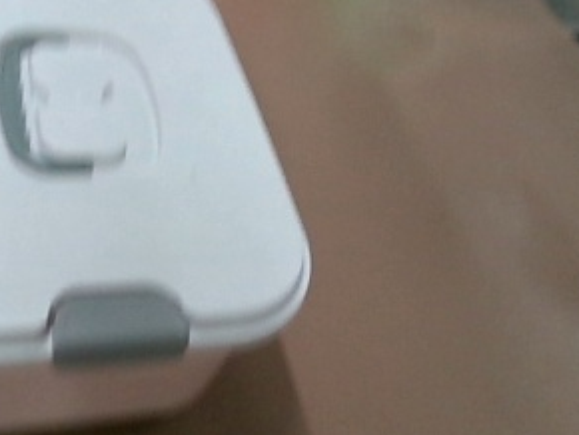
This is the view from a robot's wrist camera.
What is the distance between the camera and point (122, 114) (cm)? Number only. 45.6
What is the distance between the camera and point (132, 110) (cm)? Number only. 46.1
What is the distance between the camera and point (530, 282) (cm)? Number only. 71.1
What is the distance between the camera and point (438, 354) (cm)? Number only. 62.2
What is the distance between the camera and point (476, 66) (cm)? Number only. 92.4
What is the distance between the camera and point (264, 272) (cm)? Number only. 41.5
